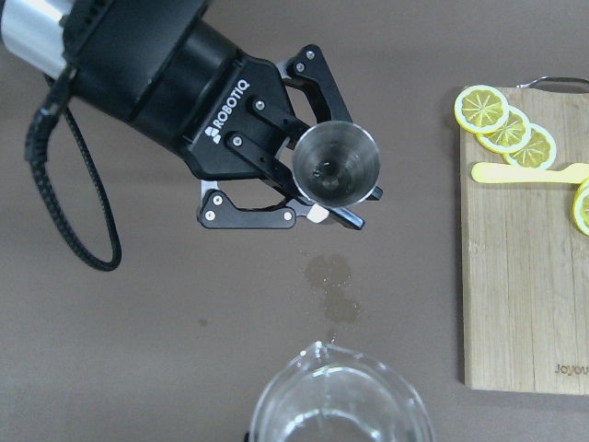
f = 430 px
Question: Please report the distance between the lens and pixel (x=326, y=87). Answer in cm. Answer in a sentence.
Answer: The distance between the lens and pixel (x=326, y=87) is 25.9 centimetres.

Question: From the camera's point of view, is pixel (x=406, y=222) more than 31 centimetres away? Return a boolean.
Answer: true

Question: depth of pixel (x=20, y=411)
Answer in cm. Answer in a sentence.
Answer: The distance from the camera to pixel (x=20, y=411) is 44.8 centimetres.

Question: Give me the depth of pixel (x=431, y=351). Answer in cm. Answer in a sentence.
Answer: From the viewpoint of this photo, pixel (x=431, y=351) is 44.7 centimetres away.

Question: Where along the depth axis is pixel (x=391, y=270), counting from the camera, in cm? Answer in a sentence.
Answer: Pixel (x=391, y=270) sits 46.5 centimetres from the camera.

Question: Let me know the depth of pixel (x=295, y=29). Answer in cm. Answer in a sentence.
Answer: The distance from the camera to pixel (x=295, y=29) is 52.2 centimetres.

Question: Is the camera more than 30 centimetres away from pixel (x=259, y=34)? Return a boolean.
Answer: true

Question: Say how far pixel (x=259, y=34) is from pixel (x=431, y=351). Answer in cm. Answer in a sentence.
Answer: The distance separating pixel (x=259, y=34) and pixel (x=431, y=351) is roughly 41.8 centimetres.

